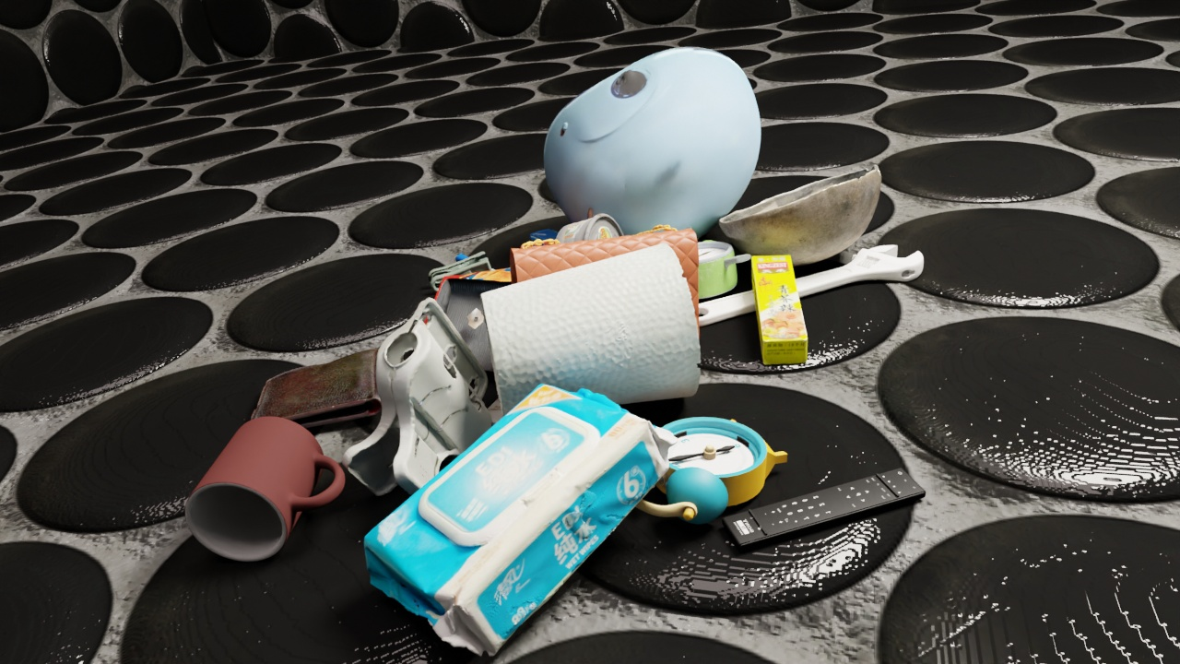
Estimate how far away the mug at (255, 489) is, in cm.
63.1
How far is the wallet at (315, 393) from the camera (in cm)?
79.4
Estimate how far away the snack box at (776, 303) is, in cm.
81.7
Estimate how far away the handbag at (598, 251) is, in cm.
80.2
